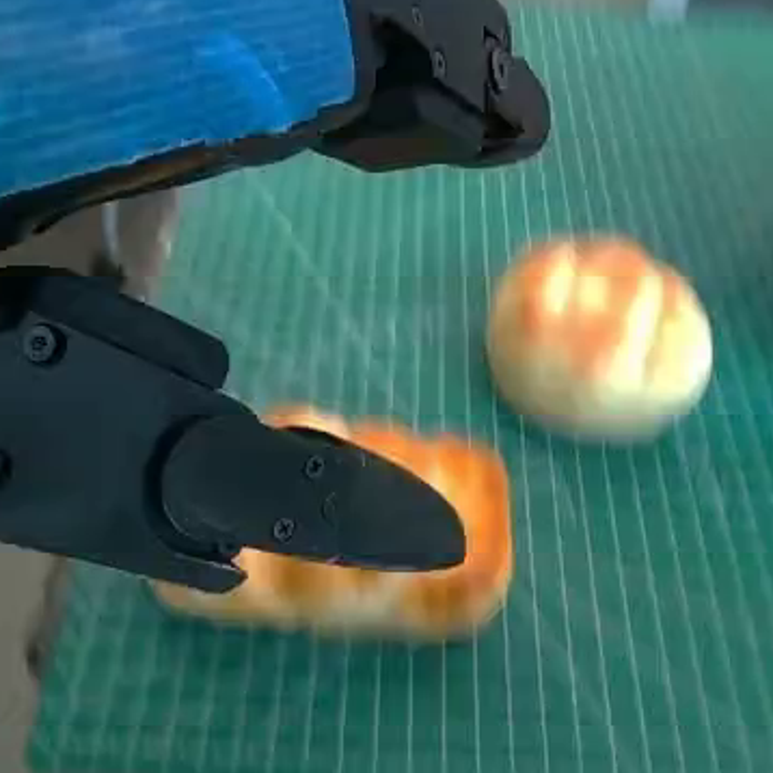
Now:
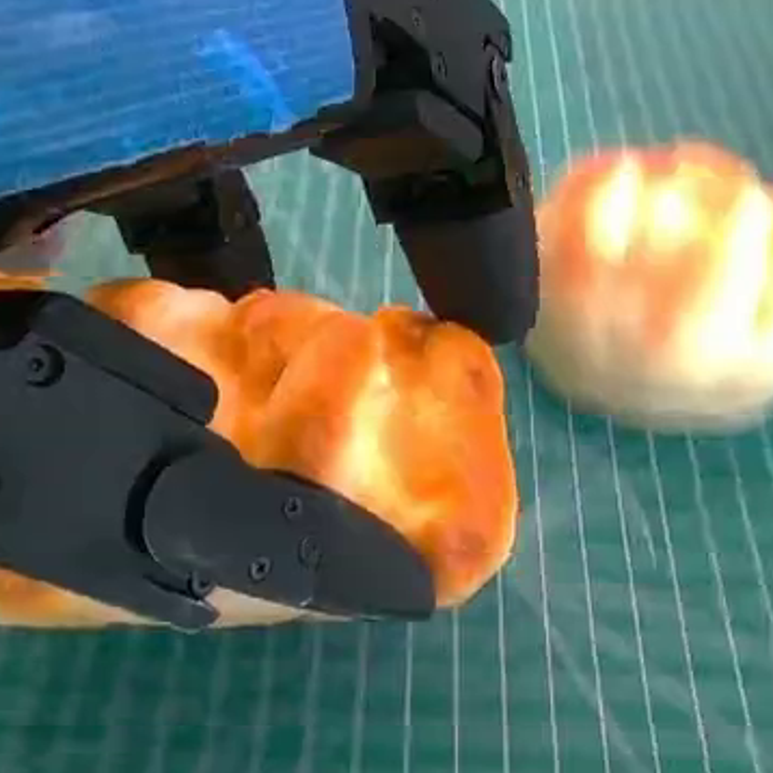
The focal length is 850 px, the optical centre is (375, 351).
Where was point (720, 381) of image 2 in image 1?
[624, 410]
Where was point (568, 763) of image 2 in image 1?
[514, 663]
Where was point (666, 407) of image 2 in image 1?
[587, 427]
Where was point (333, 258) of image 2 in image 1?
[353, 303]
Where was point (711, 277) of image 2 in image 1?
[619, 341]
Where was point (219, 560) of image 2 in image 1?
on the gripper
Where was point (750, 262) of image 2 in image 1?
[646, 331]
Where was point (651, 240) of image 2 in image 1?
[579, 313]
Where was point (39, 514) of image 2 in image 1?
on the gripper
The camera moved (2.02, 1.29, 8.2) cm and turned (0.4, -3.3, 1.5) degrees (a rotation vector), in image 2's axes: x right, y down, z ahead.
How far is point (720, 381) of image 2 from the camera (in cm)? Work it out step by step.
In image 1: (624, 410)
Lens distortion: small
Corrected for the turn = (624, 410) rotated by (-0.4, 3.3, -1.5) degrees = (680, 410)
Parallax in x = 680 - 720 = -40 px
Pixels from centre = 680 - 375 = 305 px
Depth = (focal length · move right - pixels from centre · move ahead) / parallax = (850 · 2.02 - 305 · 8.2) / (-40) = (1717 - 2501) / (-40) = -784 / (-40) = 19.6 cm
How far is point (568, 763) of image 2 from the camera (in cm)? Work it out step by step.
In image 1: (514, 663)
Lens distortion: small
Corrected for the turn = (514, 663) rotated by (-0.4, 3.3, -1.5) degrees = (574, 669)
Parallax in y = 669 - 763 = -94 px
Pixels from centre = 669 - 351 = 318 px
Depth = (focal length · move down - pixels from centre · move ahead) / parallax = (850 · 1.29 - 318 · 8.2) / (-94) = (1096.5 - 2607.6) / (-94) = -1511.1 / (-94) = 16.1 cm
